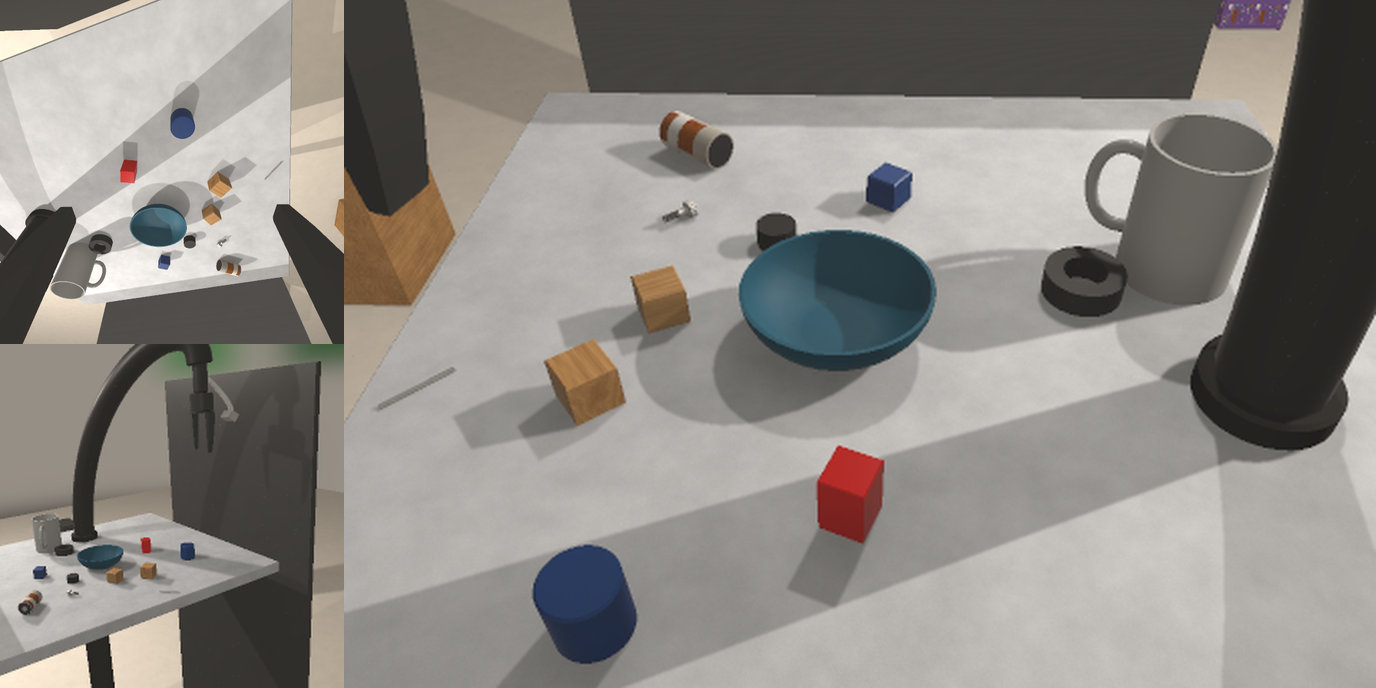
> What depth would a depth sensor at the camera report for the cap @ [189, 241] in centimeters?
The range from the camera to the cap @ [189, 241] is 55.9 centimetres.
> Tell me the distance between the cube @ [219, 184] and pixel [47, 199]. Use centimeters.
The real-world distance between the cube @ [219, 184] and pixel [47, 199] is approximately 39.3 centimetres.
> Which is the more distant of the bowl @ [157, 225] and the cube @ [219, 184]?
Seen from the camera, of the bowl @ [157, 225] and the cube @ [219, 184] the further one is the bowl.
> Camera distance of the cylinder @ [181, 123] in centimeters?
The distance from the camera to the cylinder @ [181, 123] comes out to 35.6 centimetres.
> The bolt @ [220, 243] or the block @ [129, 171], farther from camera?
Checking the bolt @ [220, 243] against the block @ [129, 171], the farther from the camera turns out to be the bolt.
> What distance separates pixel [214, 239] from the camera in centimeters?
The camera depth at pixel [214, 239] is 58.2 centimetres.
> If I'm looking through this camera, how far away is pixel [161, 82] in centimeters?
Measured from the camera, pixel [161, 82] is 36.1 centimetres away.
